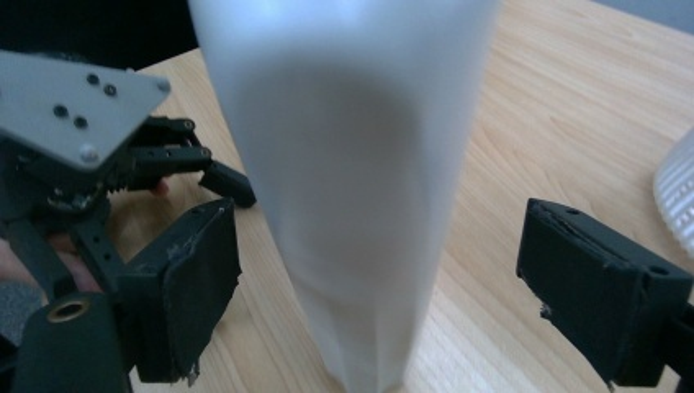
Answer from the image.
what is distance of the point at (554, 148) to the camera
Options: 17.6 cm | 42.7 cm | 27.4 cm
27.4 cm
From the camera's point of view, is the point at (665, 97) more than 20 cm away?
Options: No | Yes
Yes
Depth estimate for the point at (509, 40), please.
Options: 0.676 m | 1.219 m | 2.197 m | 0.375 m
0.375 m
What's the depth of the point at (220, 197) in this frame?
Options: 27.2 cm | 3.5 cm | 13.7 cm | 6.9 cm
27.2 cm
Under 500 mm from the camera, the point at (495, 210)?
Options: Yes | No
Yes
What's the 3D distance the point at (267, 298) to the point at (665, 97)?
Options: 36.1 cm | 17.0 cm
36.1 cm
